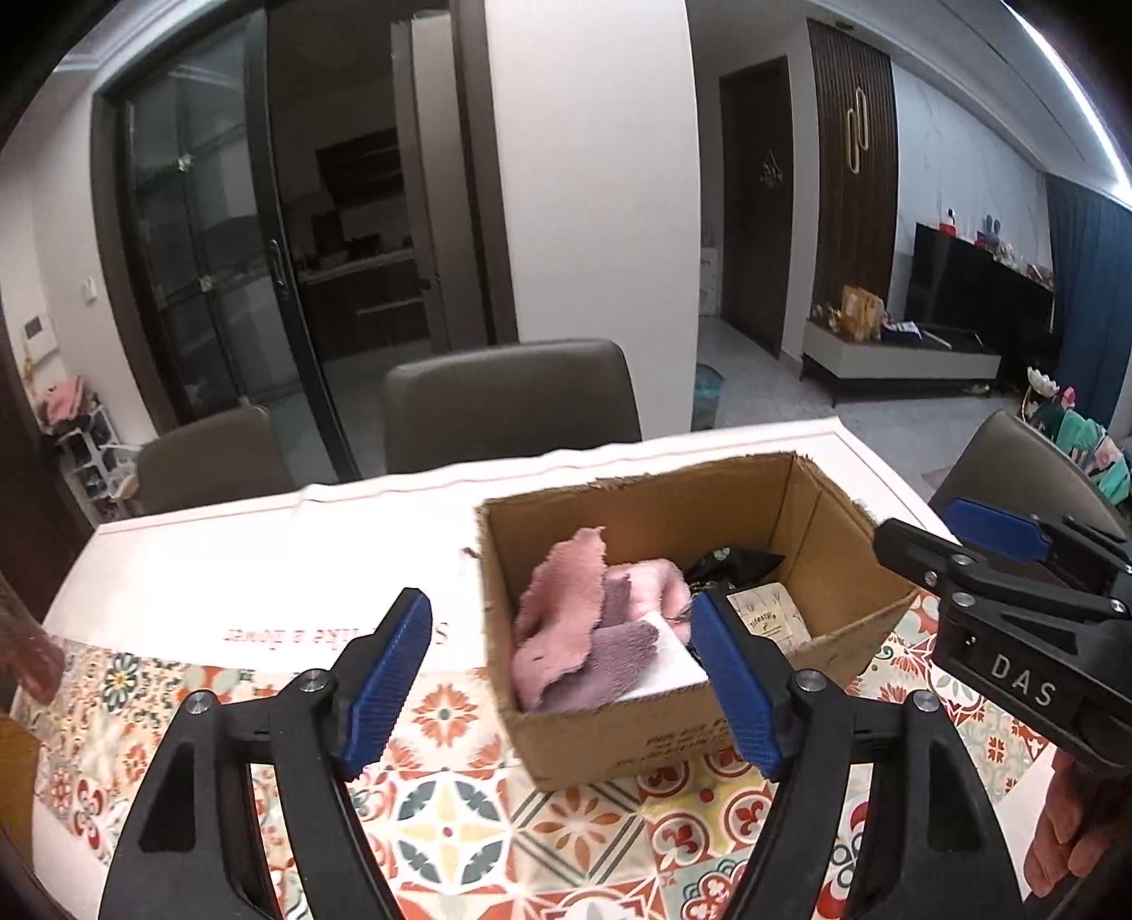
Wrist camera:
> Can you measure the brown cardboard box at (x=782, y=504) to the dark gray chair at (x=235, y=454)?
~75.1 cm
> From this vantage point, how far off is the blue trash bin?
~178.5 cm
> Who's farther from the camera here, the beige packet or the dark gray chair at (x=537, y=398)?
the dark gray chair
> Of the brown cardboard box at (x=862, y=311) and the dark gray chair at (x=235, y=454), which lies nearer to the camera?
the dark gray chair
